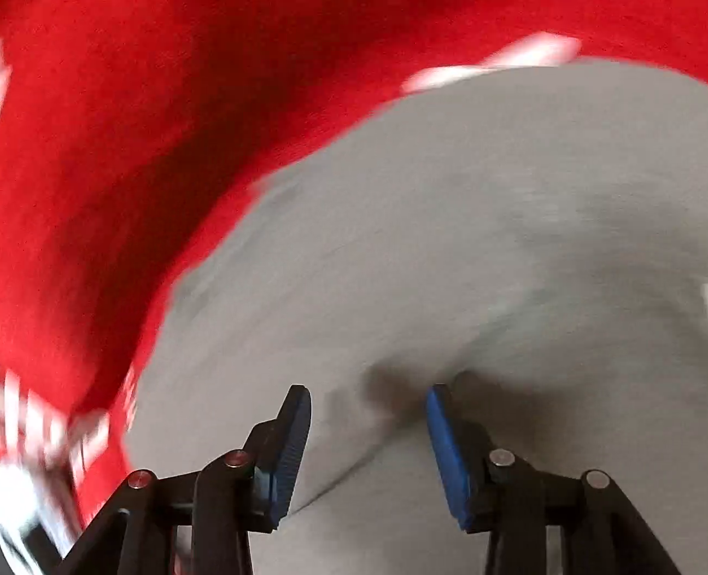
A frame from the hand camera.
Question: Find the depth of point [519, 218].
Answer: 13.6 centimeters

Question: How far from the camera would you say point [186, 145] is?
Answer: 22.9 centimeters

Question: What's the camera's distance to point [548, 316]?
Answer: 12.2 centimeters

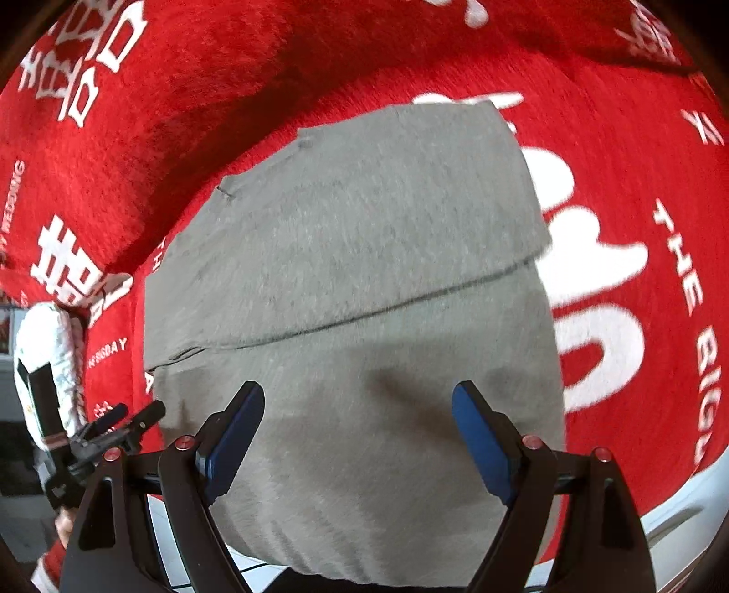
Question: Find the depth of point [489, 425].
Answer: 7.9 centimeters

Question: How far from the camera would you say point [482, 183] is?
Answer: 16.6 centimeters

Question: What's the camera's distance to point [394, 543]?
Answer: 14.6 centimeters

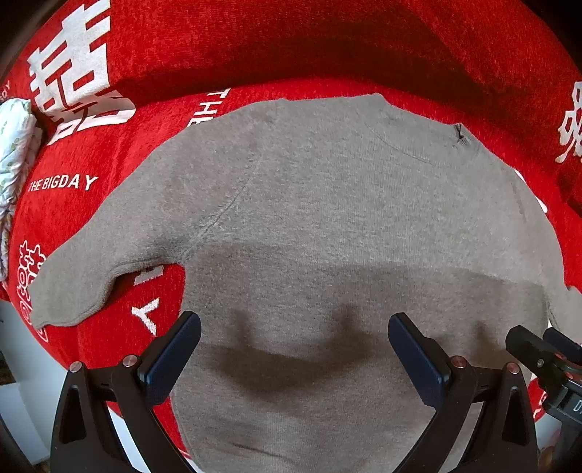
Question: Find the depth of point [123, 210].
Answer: 17.5 centimeters

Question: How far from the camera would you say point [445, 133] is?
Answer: 19.8 centimeters

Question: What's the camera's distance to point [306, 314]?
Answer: 15.1 centimeters

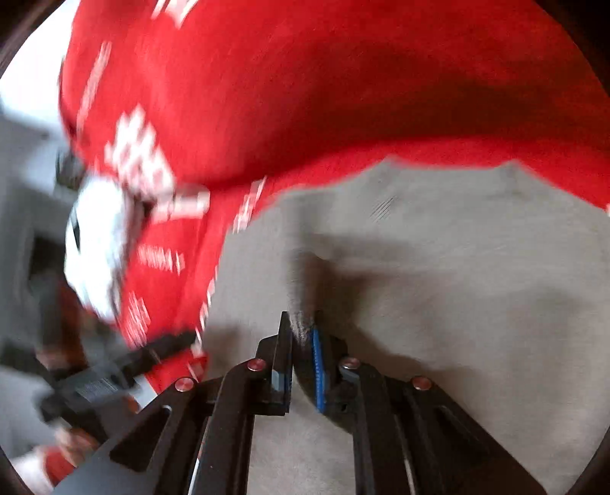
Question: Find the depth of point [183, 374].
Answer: 28.8 centimeters

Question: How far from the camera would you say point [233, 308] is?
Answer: 23.5 centimeters

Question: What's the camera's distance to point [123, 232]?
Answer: 58.5 centimeters

